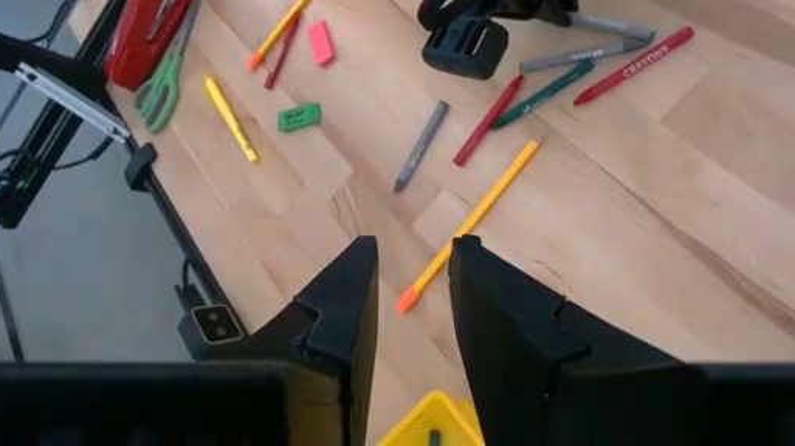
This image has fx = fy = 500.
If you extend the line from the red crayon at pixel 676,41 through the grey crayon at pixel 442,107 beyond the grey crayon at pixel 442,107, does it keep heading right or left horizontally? left
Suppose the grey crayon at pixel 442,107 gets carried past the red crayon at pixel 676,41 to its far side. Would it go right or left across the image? right
